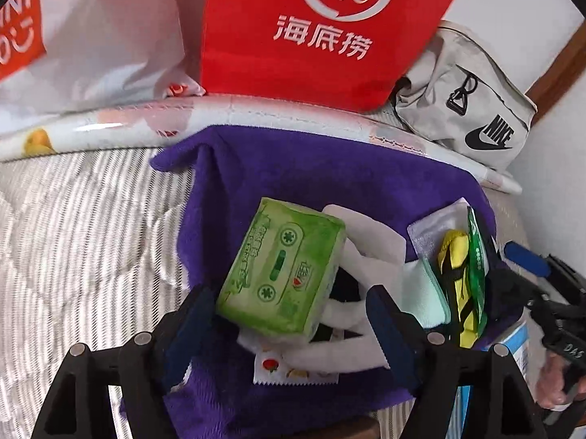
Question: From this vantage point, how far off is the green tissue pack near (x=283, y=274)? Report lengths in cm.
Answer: around 13 cm

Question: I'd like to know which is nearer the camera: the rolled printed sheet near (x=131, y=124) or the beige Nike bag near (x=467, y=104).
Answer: the rolled printed sheet

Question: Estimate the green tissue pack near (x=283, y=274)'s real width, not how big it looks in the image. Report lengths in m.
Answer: around 0.05 m

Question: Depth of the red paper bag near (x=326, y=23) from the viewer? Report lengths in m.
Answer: around 0.17 m

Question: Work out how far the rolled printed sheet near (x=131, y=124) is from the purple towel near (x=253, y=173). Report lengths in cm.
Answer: around 11 cm

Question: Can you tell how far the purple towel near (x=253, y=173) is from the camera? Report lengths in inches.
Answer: around 8 in

